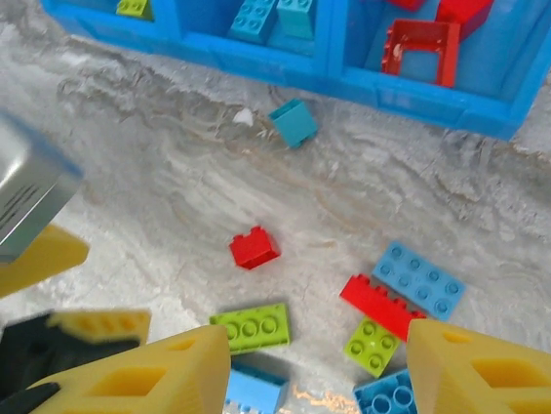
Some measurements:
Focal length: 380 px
From the gripper's fingertips, which is farther away: the teal lego at (295, 9) or the red block at (391, 312)?
(A) the teal lego (B) the red block
=> (A) the teal lego
Is the small red lego at (408, 34) situated within 50 centimeters of the tips of the gripper's fingers, straight-line?
(A) Yes (B) No
=> (A) Yes
